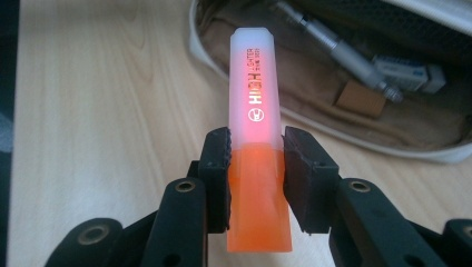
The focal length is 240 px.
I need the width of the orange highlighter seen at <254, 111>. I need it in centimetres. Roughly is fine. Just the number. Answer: 2
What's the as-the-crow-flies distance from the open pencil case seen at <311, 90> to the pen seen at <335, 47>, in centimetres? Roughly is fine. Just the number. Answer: 4
